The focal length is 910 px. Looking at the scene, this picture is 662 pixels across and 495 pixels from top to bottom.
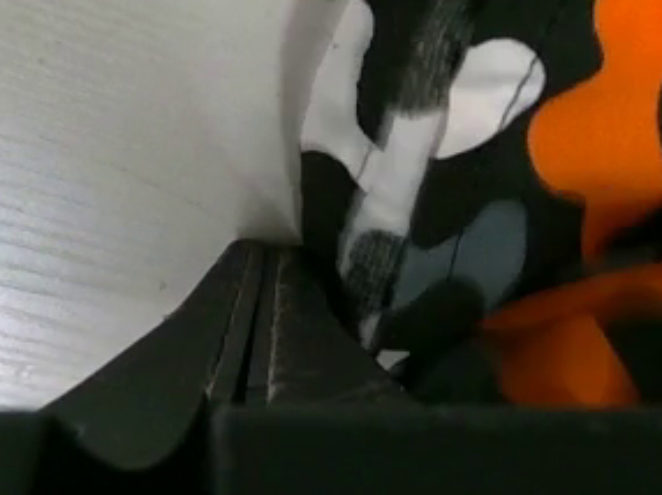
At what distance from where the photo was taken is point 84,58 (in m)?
0.115

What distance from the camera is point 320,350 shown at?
0.321 feet

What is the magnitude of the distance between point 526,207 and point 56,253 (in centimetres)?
7.3

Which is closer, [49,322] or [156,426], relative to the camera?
[156,426]

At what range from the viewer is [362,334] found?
14.2 cm

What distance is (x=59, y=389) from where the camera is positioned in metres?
0.174

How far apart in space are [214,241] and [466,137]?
0.149ft

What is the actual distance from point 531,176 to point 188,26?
0.173ft

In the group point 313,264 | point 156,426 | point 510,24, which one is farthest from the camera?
point 313,264

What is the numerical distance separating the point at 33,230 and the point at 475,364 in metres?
0.072

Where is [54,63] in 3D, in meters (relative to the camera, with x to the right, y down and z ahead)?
(-0.036, -0.024, 0.115)

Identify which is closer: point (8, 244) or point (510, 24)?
point (510, 24)

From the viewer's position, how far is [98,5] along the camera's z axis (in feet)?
0.357

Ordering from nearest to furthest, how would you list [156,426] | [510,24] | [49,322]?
[156,426] < [510,24] < [49,322]

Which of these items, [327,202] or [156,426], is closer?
[156,426]

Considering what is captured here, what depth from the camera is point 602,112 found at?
124 mm

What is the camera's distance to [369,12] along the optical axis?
11.1 cm

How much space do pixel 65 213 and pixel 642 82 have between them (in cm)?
8.5

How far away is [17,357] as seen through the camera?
165 millimetres

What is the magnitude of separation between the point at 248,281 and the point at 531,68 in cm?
4.7

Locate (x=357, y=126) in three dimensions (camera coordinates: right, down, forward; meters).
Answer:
(0.004, -0.016, 0.121)

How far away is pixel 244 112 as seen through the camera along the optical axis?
4.91 inches

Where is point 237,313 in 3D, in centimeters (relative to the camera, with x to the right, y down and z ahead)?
(-1.1, 0.8, 11.1)
